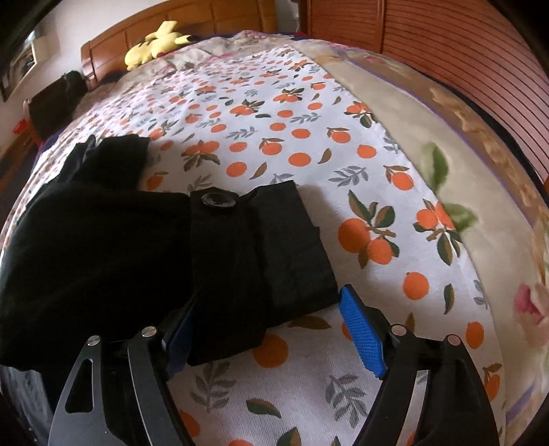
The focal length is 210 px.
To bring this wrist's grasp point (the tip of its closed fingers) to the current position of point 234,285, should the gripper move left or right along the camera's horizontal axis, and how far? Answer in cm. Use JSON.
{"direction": "left", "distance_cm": 2.4}

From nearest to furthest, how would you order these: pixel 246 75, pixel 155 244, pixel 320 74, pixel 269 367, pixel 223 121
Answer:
pixel 269 367 → pixel 155 244 → pixel 223 121 → pixel 320 74 → pixel 246 75

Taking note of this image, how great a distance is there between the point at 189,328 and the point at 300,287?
6.5cm

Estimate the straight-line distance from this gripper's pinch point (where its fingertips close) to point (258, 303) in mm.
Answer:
18

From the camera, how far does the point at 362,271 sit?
0.434 ft

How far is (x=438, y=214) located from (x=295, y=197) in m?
0.124

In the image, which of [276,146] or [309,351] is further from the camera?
[276,146]

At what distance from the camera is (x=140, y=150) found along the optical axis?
21.4 cm

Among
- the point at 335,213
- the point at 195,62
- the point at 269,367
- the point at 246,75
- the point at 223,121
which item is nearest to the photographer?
the point at 269,367

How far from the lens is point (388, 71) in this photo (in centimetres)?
27.0

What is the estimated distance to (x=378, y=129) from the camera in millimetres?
198

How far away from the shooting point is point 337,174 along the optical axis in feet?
0.586

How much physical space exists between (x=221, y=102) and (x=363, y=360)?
38.5 centimetres

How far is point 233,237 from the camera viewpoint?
13.3 cm

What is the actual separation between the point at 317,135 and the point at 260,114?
0.097 meters

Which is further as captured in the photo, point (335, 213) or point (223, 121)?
point (223, 121)

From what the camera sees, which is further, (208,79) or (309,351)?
(208,79)

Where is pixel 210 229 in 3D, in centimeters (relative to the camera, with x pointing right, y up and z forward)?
(-4.1, 0.2, 13.1)

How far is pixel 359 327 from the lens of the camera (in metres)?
0.086

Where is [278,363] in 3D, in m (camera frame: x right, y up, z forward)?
(0.002, -0.077, 0.108)

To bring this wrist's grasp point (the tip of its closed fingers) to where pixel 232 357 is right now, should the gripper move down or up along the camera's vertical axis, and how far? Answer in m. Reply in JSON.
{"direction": "down", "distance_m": 0.039}

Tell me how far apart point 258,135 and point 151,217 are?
154 millimetres

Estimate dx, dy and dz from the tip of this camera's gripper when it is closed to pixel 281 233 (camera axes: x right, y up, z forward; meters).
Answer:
(0.004, 0.036, 0.011)

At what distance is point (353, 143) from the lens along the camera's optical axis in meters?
0.196

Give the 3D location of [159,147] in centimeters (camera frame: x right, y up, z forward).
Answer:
(-15.8, 11.8, 24.2)

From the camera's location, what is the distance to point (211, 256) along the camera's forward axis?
12.1 cm

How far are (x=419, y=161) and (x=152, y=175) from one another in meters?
0.289
